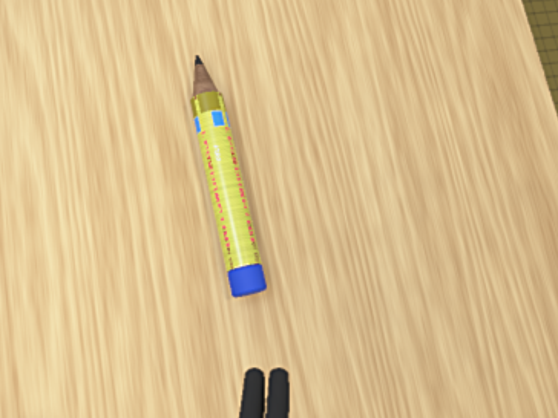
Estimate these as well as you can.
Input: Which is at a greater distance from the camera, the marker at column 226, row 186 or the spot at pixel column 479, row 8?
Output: The spot at pixel column 479, row 8.
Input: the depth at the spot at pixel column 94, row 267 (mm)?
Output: 372 mm.
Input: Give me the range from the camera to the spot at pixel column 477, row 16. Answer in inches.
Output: 17.7 in.
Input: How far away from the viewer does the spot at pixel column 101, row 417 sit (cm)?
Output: 35.6 cm.
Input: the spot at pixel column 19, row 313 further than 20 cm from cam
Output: Yes.
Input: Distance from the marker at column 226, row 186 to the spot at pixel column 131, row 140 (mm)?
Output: 62 mm.
